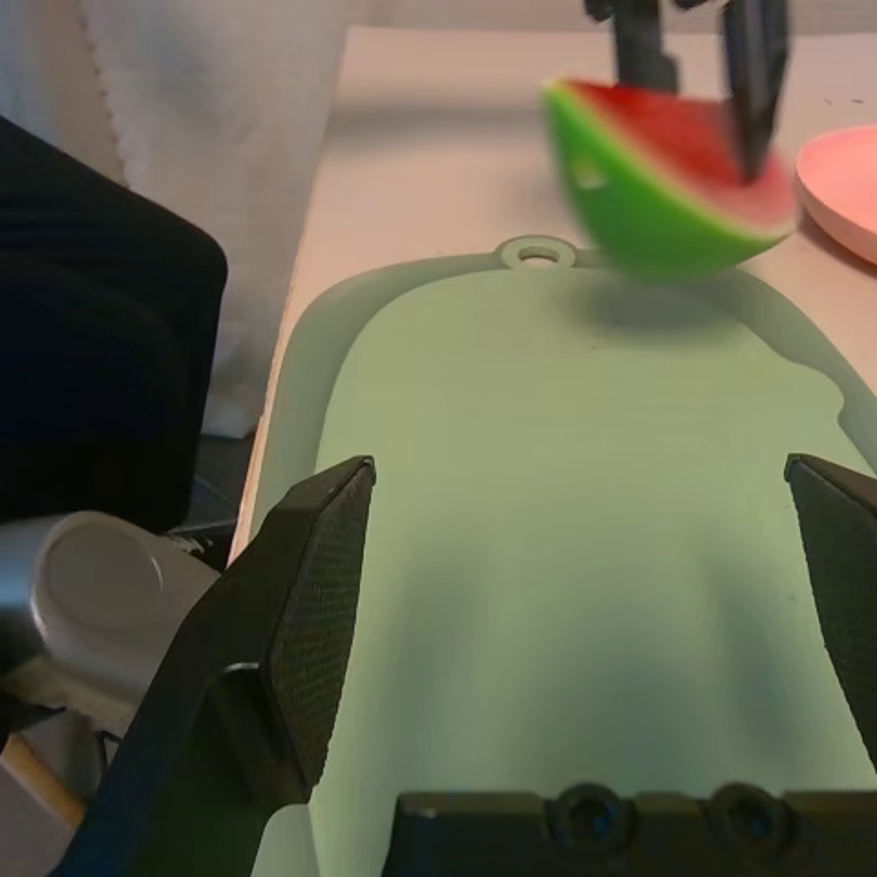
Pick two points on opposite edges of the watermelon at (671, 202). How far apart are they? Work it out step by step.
Physical size ≈ 6.2 cm
Opposite edges: (671, 95), (671, 278)
Size in the image = 278 - 95 = 183 px
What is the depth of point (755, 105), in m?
0.243
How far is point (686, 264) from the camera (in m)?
0.239
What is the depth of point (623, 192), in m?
0.219
